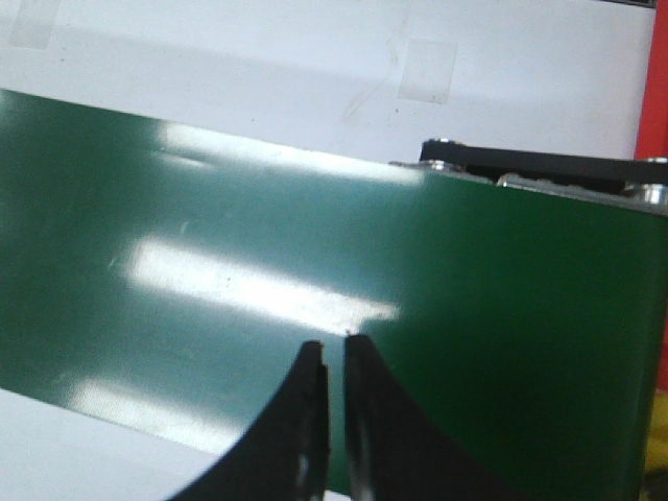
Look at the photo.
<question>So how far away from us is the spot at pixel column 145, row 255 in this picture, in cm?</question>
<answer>~24.8 cm.</answer>
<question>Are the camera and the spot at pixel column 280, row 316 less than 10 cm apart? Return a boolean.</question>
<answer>False</answer>
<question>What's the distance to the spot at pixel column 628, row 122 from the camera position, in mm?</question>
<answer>~299 mm.</answer>
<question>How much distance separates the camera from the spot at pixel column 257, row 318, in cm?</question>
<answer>~23.6 cm.</answer>
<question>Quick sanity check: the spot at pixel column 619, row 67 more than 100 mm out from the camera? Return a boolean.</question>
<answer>True</answer>
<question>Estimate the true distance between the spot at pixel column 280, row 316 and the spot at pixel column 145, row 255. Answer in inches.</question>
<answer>~2.9 in.</answer>
